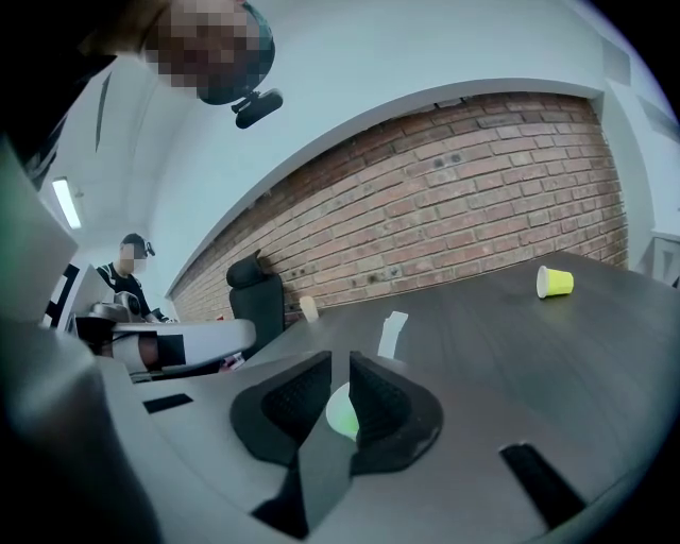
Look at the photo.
Work out how far the spot at <233, 213> is from the camera's viewpoint. (Unit: mm)
Answer:
Roughly 744 millimetres.
Let me know the depth of the spot at <299, 172>. (Unit: mm)
Answer:
645 millimetres.
what depth is the spot at <257, 322> at
(Unit: mm)
Answer:
Close to 739 millimetres.
Which is the far one, the spot at <217, 344> or the spot at <374, 261>?
Answer:
The spot at <374, 261>, it's more distant.
Estimate the distance between the camera and the spot at <383, 203>. (Unit: mm)
Answer:
Around 551 millimetres.
Checking: how far is the spot at <301, 183> from my camera right now, in mm?
Answer:
Maybe 655 millimetres.
